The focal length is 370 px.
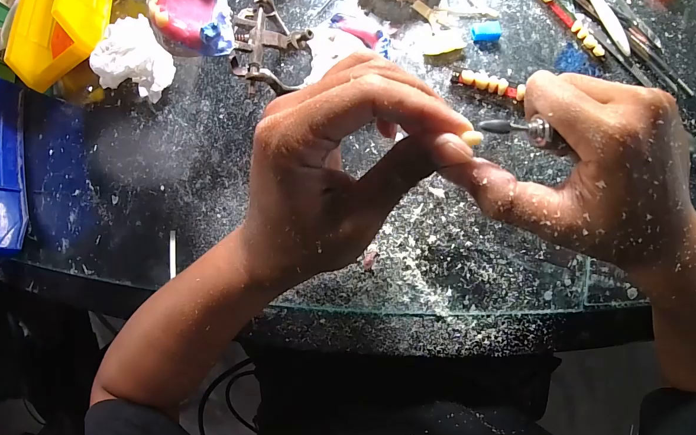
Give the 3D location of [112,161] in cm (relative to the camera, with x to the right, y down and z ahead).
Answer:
(-21.6, -5.1, 27.9)

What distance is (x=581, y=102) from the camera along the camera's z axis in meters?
0.115

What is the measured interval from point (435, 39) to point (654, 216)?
0.665 feet

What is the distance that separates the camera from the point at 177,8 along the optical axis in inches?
5.96

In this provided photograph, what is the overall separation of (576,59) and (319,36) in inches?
8.01

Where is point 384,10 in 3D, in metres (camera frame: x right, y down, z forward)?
(0.025, -0.165, 0.255)

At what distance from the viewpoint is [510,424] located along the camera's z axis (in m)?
0.245

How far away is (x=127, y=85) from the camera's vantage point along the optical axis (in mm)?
279

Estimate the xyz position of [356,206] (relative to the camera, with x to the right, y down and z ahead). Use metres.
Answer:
(0.003, -0.004, 0.145)

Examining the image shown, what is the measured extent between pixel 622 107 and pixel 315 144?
121mm

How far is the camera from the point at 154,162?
27.2cm

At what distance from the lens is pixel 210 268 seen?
0.622ft

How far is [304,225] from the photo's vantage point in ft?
0.483

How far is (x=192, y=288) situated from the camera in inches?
7.56

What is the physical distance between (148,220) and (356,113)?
0.744 feet

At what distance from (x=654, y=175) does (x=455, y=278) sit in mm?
156

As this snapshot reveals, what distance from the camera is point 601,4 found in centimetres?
20.9
